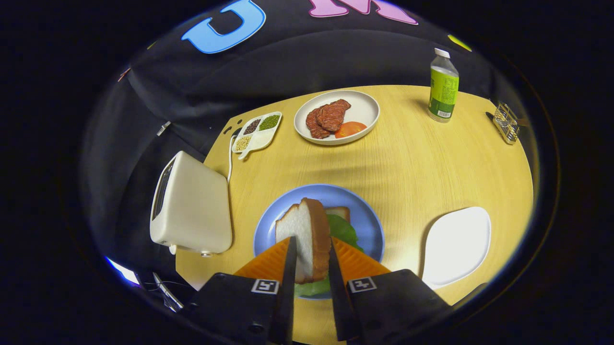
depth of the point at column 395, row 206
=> 21.1 centimeters
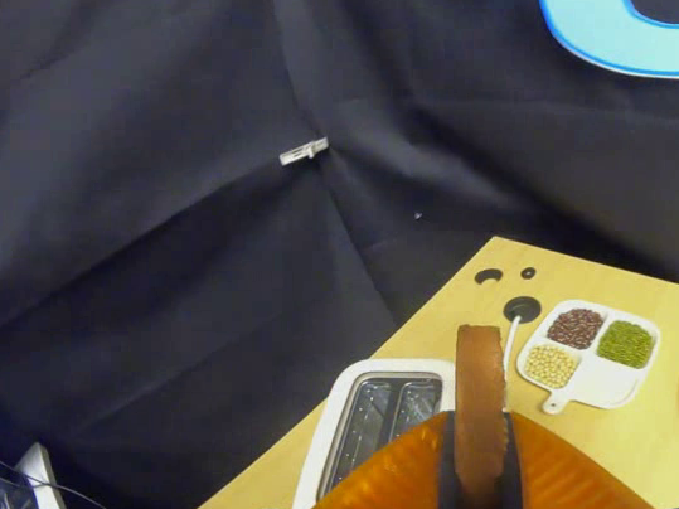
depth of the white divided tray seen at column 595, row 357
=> 40.7 centimeters
